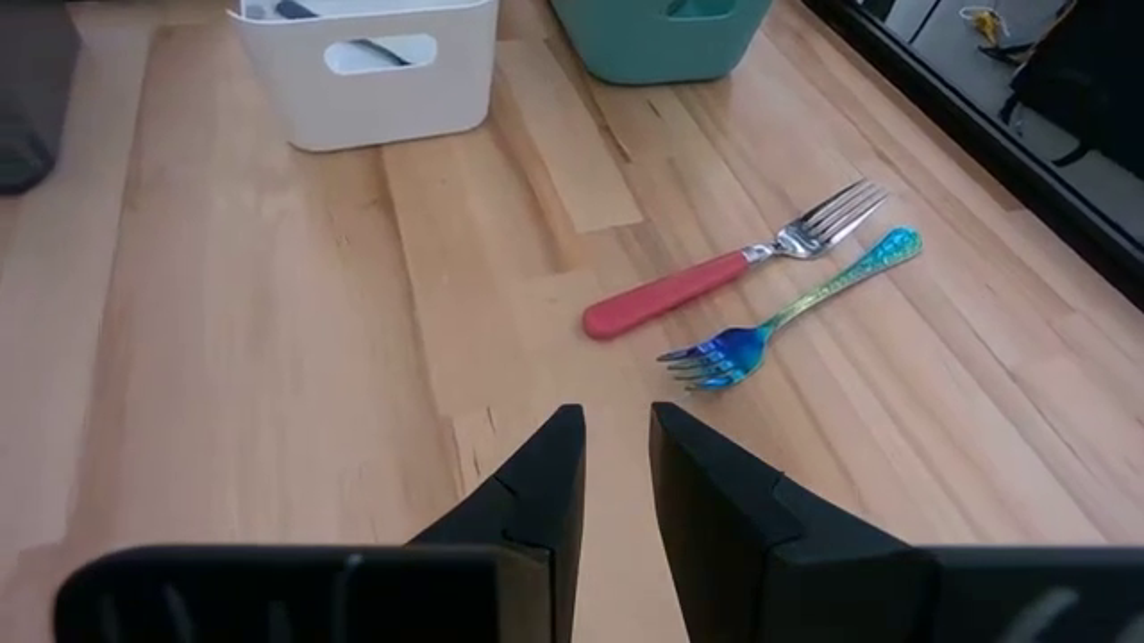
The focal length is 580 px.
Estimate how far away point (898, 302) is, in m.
0.313
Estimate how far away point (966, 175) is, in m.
0.388
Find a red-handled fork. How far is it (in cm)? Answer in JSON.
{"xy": [819, 229], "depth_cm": 33.9}
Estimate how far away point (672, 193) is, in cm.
35.0
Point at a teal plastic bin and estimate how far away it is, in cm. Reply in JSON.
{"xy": [646, 41], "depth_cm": 37.8}
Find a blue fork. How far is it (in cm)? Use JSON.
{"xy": [712, 365], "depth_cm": 27.2}
